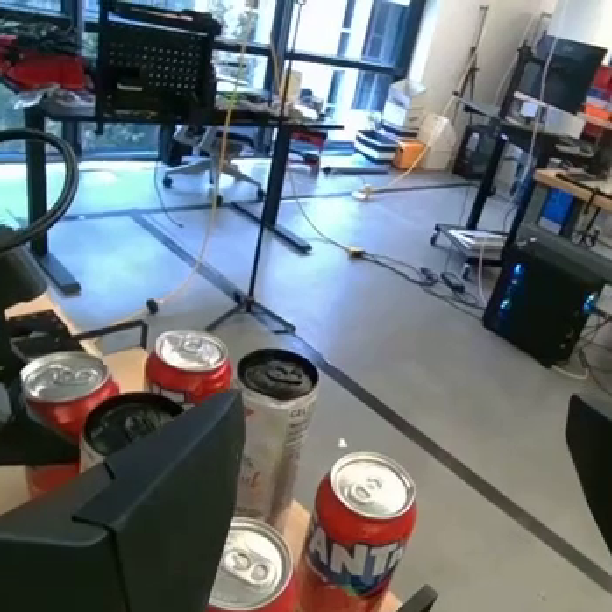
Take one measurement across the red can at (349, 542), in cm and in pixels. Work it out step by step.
True size ≈ 6.0 cm
Opposite edges: (308, 532), (402, 555)
Apparent size = sqrt((402 - 308)^2 + (555 - 532)^2) = 97 px
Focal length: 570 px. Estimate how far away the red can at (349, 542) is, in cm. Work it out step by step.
Depth = focal length * true size / apparent size = 570 * 6.0 / 97 = 35.3 cm
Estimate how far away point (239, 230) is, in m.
3.511
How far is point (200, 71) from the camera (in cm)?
240.1
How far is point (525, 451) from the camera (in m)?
2.302
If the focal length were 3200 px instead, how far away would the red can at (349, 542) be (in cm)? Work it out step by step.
Depth = focal length * true size / apparent size = 3200 * 6.0 / 97 = 197.9 cm
